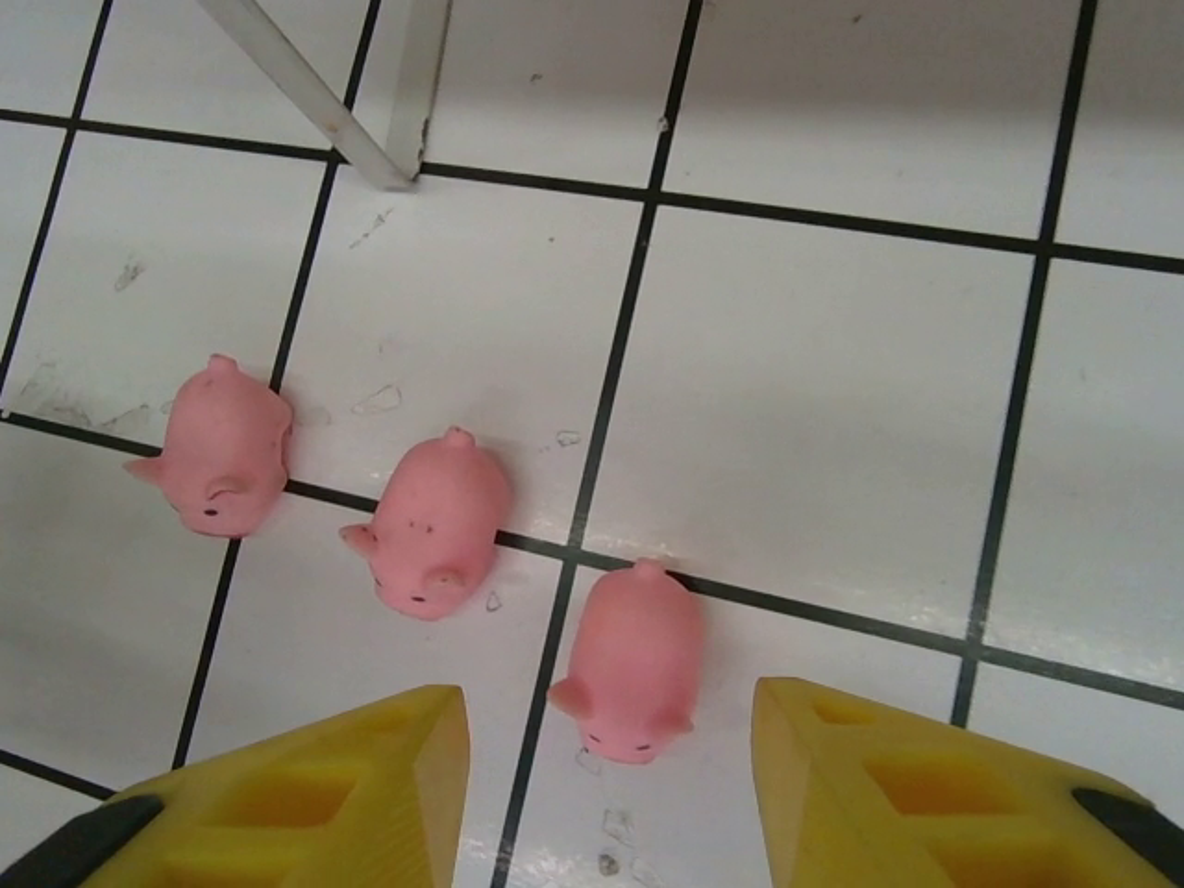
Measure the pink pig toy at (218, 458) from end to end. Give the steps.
Actual size ~ 4.1 cm
Edge pixels: (179, 515), (267, 389)
Apparent size = sqrt((267 - 179)**2 + (515 - 389)**2) = 154 px
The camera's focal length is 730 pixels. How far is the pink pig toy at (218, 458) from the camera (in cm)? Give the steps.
Distance from the camera = focal length * actual size / apparent size = 730 * 4.1 / 154 = 19.4 cm
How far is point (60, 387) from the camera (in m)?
0.232
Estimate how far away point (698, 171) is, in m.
0.199
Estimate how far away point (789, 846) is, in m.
0.076
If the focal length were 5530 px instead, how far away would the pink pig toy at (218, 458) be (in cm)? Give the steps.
Distance from the camera = focal length * actual size / apparent size = 5530 * 4.1 / 154 = 147.2 cm
